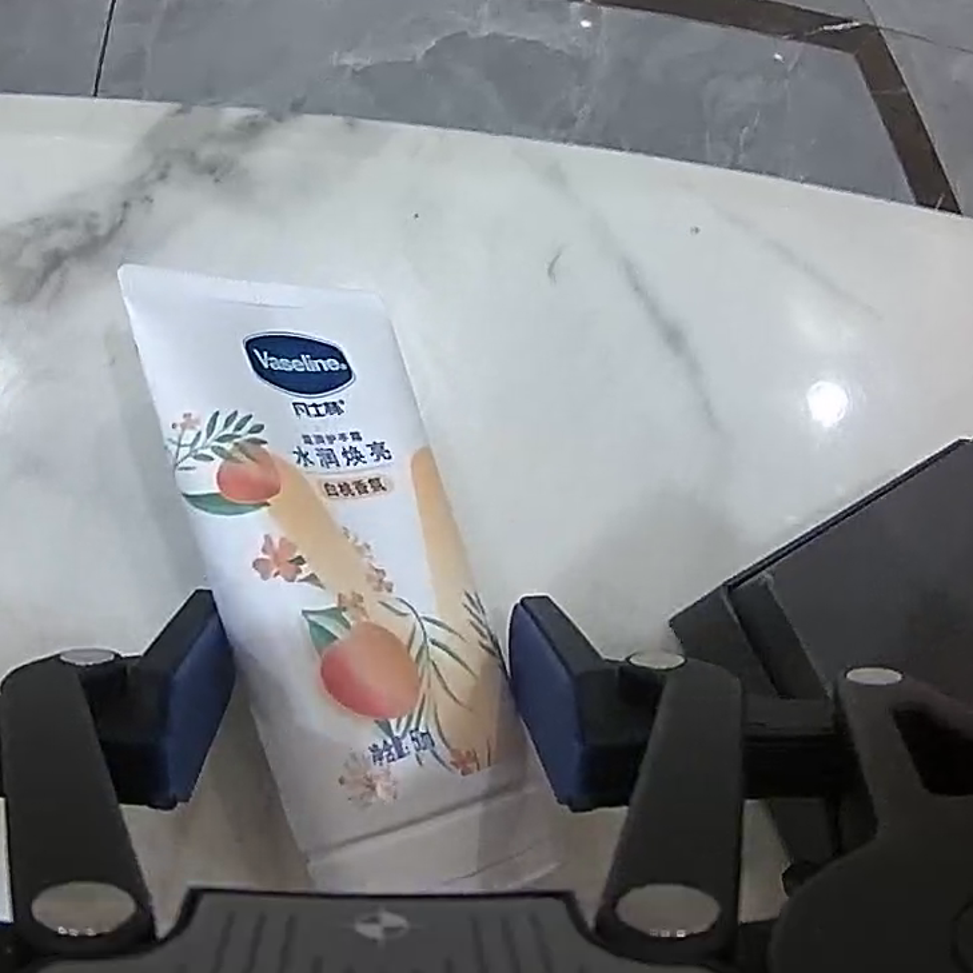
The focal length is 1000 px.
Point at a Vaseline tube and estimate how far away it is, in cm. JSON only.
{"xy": [362, 631], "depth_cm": 13.3}
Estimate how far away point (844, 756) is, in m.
0.083
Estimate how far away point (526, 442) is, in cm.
19.2
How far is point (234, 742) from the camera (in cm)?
15.8
